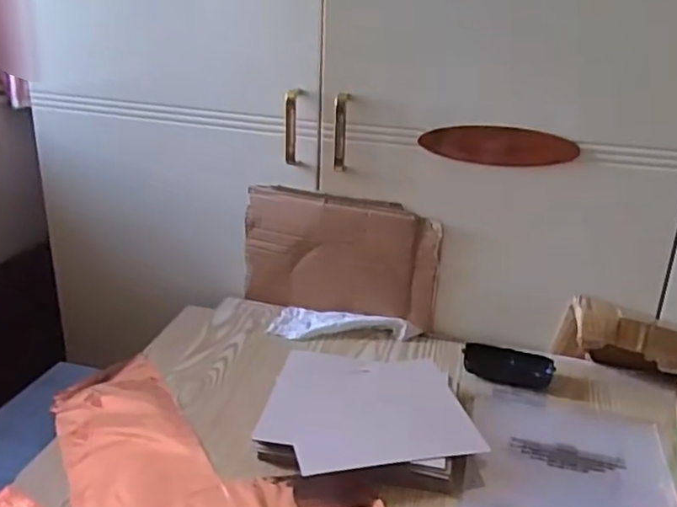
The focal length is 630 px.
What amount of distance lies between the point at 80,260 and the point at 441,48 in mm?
768

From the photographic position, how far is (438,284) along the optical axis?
0.881m

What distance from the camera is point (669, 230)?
2.601 ft

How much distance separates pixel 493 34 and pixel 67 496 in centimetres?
68.0

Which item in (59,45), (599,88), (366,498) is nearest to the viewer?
(366,498)

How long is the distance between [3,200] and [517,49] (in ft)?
3.146

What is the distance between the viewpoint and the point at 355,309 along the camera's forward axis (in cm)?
92.8

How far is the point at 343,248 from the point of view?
0.890 m

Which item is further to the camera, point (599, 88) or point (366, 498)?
point (599, 88)

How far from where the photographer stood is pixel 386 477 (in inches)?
24.45

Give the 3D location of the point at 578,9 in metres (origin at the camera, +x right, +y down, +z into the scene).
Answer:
(0.279, -0.284, 0.722)

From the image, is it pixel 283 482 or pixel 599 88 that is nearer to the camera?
pixel 283 482

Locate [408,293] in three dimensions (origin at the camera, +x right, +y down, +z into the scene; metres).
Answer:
(0.101, 0.057, 0.902)

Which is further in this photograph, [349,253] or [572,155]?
[349,253]

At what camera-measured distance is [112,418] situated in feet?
2.298

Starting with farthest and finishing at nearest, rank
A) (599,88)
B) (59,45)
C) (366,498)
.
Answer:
(59,45) > (599,88) > (366,498)

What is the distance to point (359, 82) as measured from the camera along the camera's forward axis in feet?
2.643

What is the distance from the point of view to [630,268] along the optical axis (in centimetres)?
82.2

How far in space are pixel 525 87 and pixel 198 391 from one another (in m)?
0.541

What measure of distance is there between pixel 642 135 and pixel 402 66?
0.998 ft

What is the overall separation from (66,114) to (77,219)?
0.191 m

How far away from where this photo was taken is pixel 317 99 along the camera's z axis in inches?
33.09

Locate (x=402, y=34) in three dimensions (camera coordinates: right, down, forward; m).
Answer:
(0.080, -0.275, 0.782)
